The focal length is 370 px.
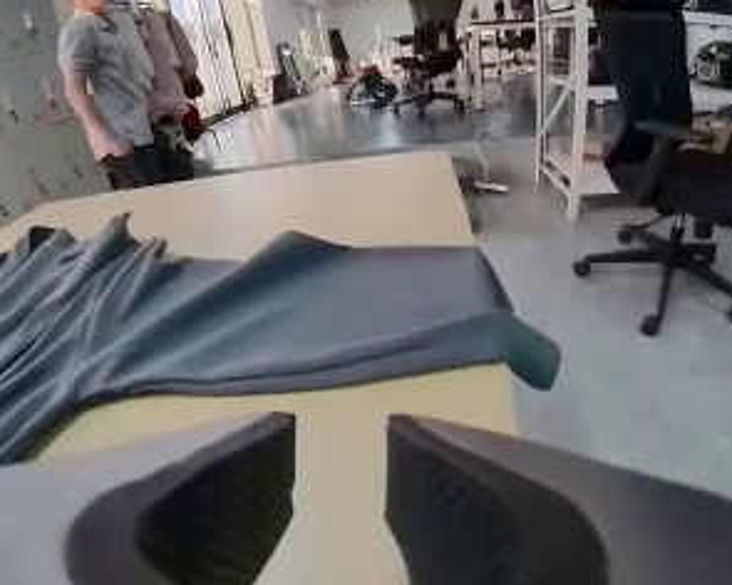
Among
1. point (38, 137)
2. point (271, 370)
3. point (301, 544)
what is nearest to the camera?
point (301, 544)

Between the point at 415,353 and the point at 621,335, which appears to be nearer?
the point at 415,353

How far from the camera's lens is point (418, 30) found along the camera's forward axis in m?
2.608

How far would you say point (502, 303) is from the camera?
0.275 m

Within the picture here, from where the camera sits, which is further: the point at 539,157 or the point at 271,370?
the point at 539,157

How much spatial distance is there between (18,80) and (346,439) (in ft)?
8.319

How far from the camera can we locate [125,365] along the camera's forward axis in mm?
241

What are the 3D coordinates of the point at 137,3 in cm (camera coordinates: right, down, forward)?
(-216.3, -269.8, 251.3)

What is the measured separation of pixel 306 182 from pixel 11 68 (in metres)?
2.223

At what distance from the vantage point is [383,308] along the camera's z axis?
10.74 inches

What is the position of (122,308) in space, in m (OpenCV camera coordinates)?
(-0.218, 0.020, 0.300)

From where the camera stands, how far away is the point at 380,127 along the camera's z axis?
9.793 feet

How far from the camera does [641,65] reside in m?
0.973

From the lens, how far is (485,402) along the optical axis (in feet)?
0.679

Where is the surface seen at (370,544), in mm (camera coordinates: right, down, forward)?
(4, 112, 154)

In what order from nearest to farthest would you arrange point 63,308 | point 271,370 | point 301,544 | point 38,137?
point 301,544 → point 271,370 → point 63,308 → point 38,137

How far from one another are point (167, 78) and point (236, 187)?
3030mm

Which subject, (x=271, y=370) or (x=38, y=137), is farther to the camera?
(x=38, y=137)

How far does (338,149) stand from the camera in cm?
263.2

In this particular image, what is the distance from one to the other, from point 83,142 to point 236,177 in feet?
7.020

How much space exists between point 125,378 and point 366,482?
0.586ft

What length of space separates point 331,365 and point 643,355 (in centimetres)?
125.8

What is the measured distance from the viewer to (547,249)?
5.309 ft
